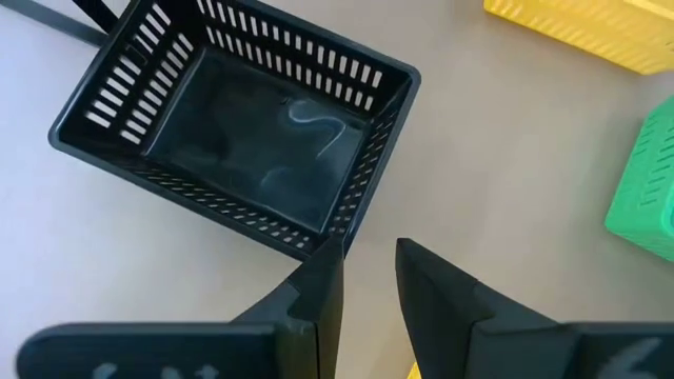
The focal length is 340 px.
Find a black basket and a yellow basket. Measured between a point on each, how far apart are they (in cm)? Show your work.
Black basket: at (235, 108), depth ~ 22.1 cm
Yellow basket: at (621, 30), depth ~ 20.4 cm
Difference across the image ~ 24.3 cm
Depth difference = 22.1 - 20.4 = 1.7 cm
Distance = sqrt(difference across the image**2 + depth difference**2) = sqrt(24.3**2 + 1.7**2) = 24.4 cm
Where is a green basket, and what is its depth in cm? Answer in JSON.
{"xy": [639, 217], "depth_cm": 18.7}
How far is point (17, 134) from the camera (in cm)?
21.5
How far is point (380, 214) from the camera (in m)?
0.216
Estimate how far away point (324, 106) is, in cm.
22.4
